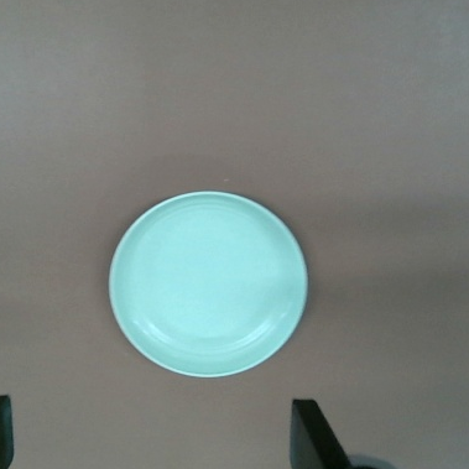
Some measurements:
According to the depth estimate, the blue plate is 19.9 in from the camera.
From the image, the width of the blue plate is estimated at 7.9 in.
